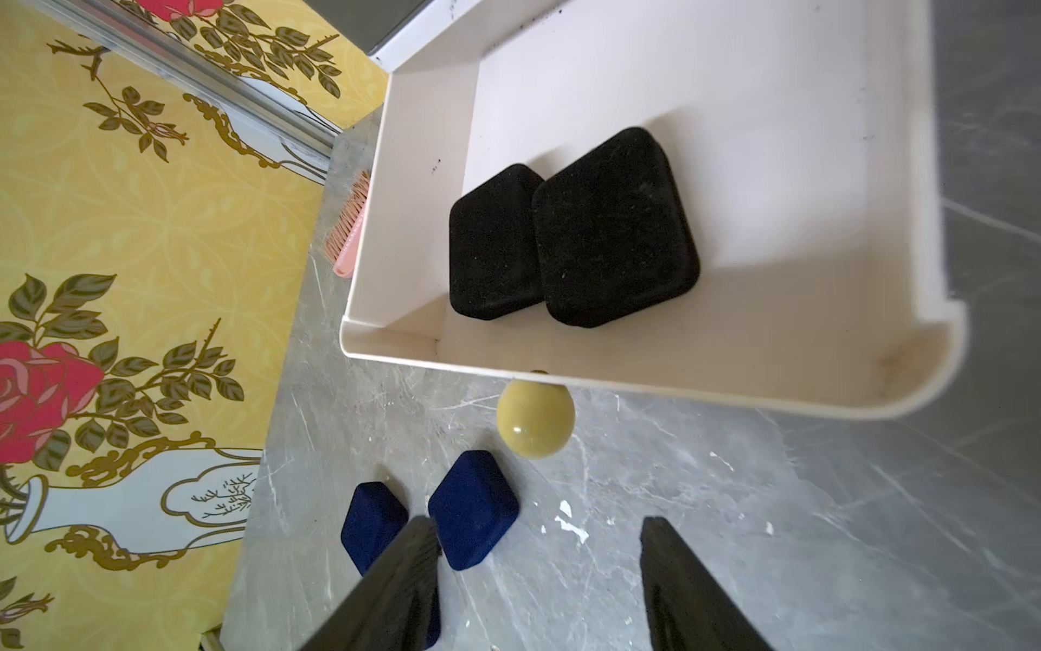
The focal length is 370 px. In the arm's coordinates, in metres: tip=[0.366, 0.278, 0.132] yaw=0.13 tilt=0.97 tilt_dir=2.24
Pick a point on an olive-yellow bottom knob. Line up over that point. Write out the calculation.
Olive-yellow bottom knob: at (537, 408)
Where the gripper would land: (678, 498)
Offset right in the picture ≈ -0.017 m
Offset up in the picture ≈ 0.033 m
Picture right, in the arm's axes = (cos(yaw), sin(yaw)) = (cos(0.13), sin(0.13)) = (0.992, 0.130)
Picture up, in the arm's axes = (-sin(yaw), cos(yaw)) = (-0.130, 0.992)
Move = offset right × picture right + offset up × picture up = -0.017 × (0.992, 0.130) + 0.033 × (-0.130, 0.992) = (-0.021, 0.031) m
Target = tip + move = (0.366, 0.278) + (-0.021, 0.031) = (0.345, 0.309) m
Distance to move = √((-0.021)² + 0.031²) = 0.037 m
Already lined up (within 0.02 m)? 0.037 ≥ 0.02, so no
